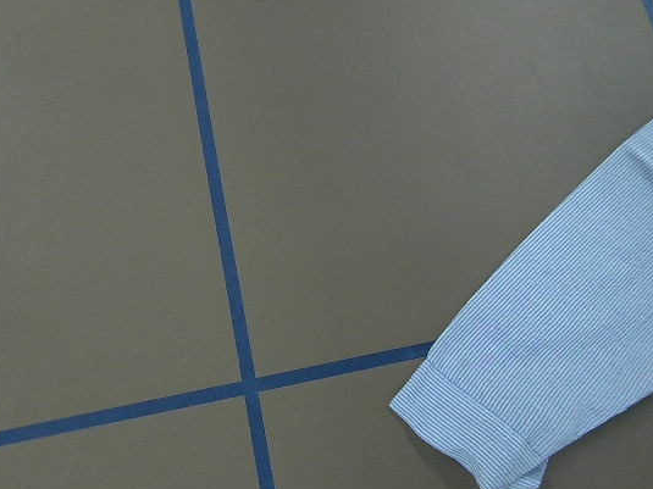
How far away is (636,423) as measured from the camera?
0.413 meters

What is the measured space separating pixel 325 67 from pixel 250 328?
22.1cm

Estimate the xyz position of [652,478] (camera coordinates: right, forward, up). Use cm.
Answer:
(23.2, 40.4, -16.7)

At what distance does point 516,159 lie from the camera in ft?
1.501

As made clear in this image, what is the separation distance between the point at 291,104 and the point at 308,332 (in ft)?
0.602

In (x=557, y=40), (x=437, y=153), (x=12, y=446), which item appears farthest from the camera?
(x=557, y=40)

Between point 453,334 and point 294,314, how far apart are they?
11.8cm

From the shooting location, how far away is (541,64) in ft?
1.574

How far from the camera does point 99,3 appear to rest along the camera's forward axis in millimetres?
471

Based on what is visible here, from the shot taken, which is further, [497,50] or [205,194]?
[497,50]

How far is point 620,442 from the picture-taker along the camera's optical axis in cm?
40.9

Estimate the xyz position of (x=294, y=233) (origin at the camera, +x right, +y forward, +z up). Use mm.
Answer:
(-24, 433, 8)

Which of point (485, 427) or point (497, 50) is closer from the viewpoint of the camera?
point (485, 427)

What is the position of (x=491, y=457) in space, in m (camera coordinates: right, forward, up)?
(0.110, 0.379, -0.143)

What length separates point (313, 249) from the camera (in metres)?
0.430

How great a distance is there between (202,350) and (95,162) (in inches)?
6.61

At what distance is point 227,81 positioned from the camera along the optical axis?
1.511ft

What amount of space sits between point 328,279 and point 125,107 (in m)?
0.212

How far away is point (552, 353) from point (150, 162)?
1.098 feet

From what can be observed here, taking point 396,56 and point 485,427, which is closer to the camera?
point 485,427

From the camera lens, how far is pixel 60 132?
0.442 metres

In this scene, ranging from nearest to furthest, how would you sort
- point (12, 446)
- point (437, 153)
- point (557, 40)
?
1. point (12, 446)
2. point (437, 153)
3. point (557, 40)

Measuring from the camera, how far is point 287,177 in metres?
0.443
